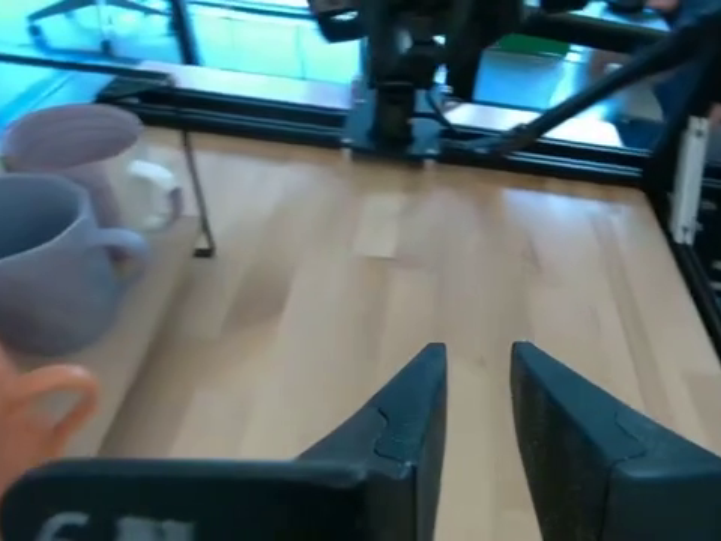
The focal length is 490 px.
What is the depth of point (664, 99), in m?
0.623
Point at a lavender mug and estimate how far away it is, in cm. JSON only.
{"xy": [74, 142], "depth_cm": 36.1}
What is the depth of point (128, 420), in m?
0.362
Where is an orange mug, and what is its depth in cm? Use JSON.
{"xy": [3, 438], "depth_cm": 23.1}
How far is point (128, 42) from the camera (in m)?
2.303
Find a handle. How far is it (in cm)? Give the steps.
Position in the image: (147, 173)
Edge pixels: (150, 163), (166, 225)
Span in the image = √((166 - 150)² + (225 - 163)²) = 64 px
Real span ≈ 4.9 cm
Depth = focal length · real span / span in the image = 490 · 4.9 / 64 = 37.5 cm
